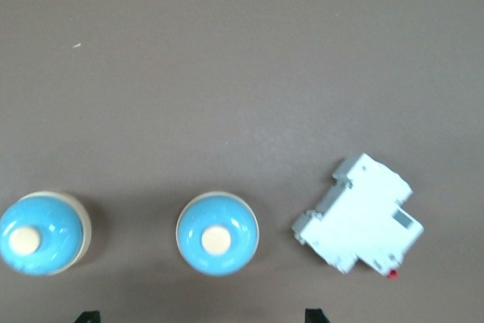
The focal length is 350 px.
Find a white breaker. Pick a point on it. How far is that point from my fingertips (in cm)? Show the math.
Where the fingertips would meet: pixel (202, 316), depth ~ 16.4 cm
White breaker: pixel (358, 226), depth ~ 23.7 cm
Ahead = object depth - fingertip depth = 23.7 - 16.4 = 7.3 cm
Right of the fingertips ~ 10.2 cm
Down from the fingertips ~ -3.5 cm
Distance = sqrt(ahead**2 + right**2 + down**2) = sqrt(7.3**2 + 10.2**2 + (-3.5)**2) = 13.0 cm
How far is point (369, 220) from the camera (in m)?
0.237
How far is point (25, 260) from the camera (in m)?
0.238
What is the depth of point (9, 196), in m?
0.273
